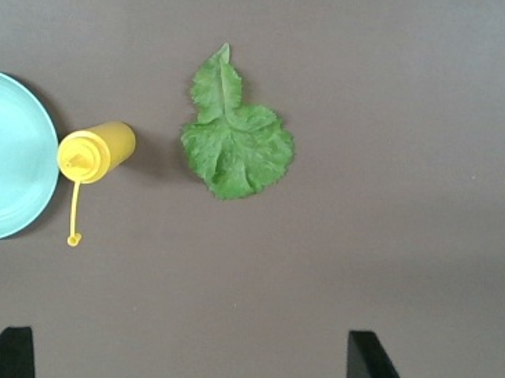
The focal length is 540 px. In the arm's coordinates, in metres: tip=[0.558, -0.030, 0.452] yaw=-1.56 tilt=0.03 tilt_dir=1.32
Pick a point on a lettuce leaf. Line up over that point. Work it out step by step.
Lettuce leaf: pixel (236, 140)
Where the gripper would land: (228, 159)
Error right in the picture ≈ 0.008 m
Error up in the picture ≈ 0.022 m
Picture right, in the arm's axes = (cos(yaw), sin(yaw)) = (cos(-1.56), sin(-1.56)) = (0.011, -1.000)
Picture up, in the arm's axes = (-sin(yaw), cos(yaw)) = (1.000, 0.011)
Move = error right · picture right + error up · picture up = 0.008 · (0.011, -1.000) + 0.022 · (1.000, 0.011) = (0.022, -0.008) m
New position = tip + move = (0.558, -0.030) + (0.022, -0.008) = (0.580, -0.038) m
Length of the move = √(0.022² + (-0.008)²) = 0.023 m
Lined up before moving (within 0.02 m)? 0.023 ≥ 0.02, so no
